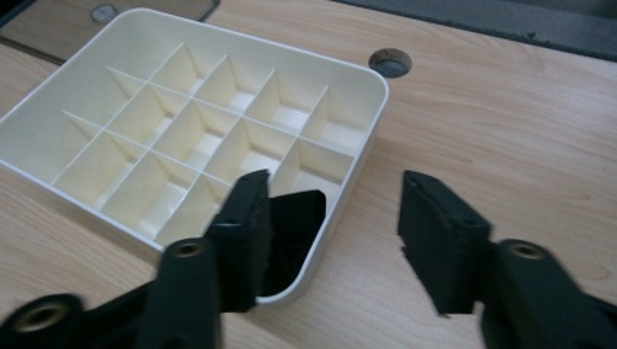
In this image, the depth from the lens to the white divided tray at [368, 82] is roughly 266 millimeters.
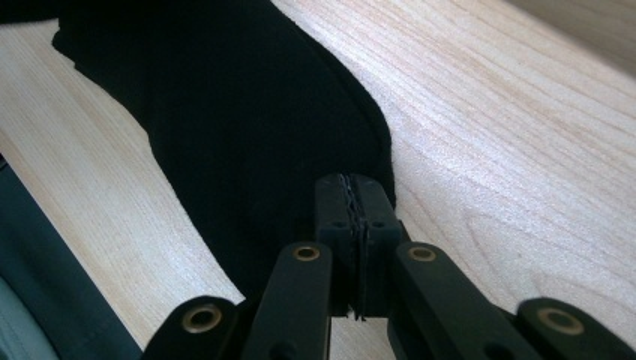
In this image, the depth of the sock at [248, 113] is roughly 129 millimeters.
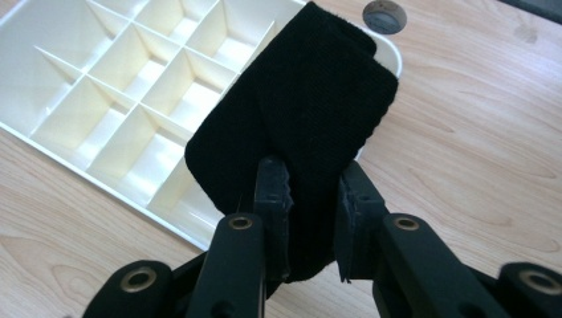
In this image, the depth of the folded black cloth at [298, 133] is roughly 94 millimeters.
